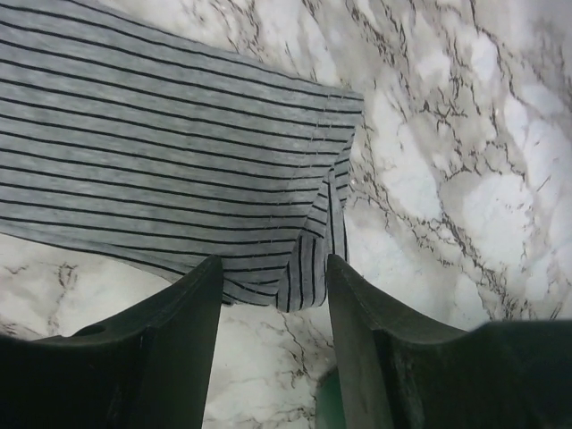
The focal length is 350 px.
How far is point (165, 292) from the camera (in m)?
0.10
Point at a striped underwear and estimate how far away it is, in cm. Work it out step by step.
Location: (157, 151)
Endpoints: (131, 264), (200, 44)
Span in the image = √((200 - 131)² + (264 - 44)²) = 231 px
Real span ≈ 10.3 cm
Depth = focal length × real span / span in the image = 350 × 10.3 / 231 = 15.6 cm
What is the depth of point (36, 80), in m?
0.13
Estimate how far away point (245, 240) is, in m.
0.17
